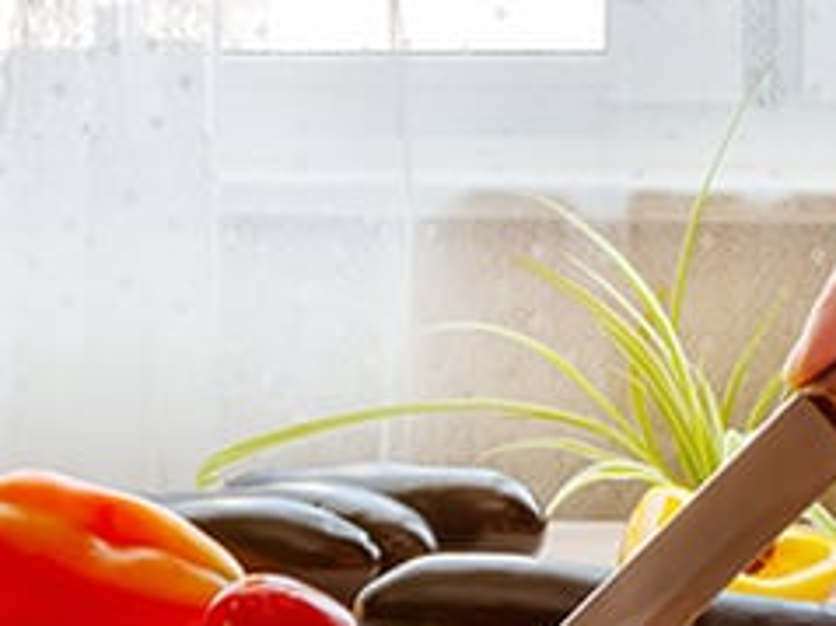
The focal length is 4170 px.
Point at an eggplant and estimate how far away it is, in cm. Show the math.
Pixel: (435, 498)
Edges: (232, 477), (547, 522)
Apparent span = sqrt((547 - 232)^2 + (522 - 477)^2) = 318 px
Physical span ≈ 13.6 cm
Depth = focal length * physical span / apparent span = 4170 * 13.6 / 318 = 178.3 cm
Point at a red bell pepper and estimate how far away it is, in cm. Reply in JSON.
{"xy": [82, 575], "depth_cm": 157.1}
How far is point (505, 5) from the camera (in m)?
2.209
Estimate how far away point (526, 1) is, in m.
2.212
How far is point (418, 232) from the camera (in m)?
2.213
